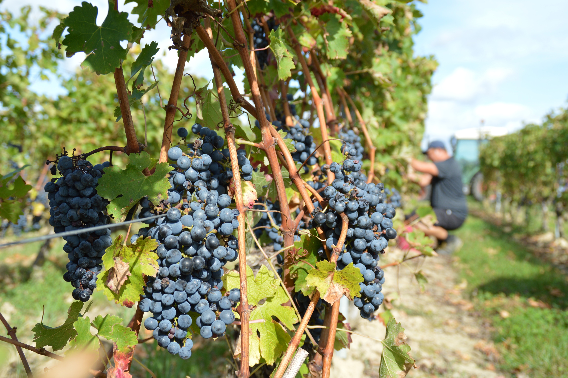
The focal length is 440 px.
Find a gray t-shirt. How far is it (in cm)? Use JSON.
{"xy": [448, 189], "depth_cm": 410.5}
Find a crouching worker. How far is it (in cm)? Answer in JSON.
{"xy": [442, 195], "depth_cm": 414.4}
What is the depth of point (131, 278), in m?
1.040
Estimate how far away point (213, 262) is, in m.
1.081
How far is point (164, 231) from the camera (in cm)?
104.2
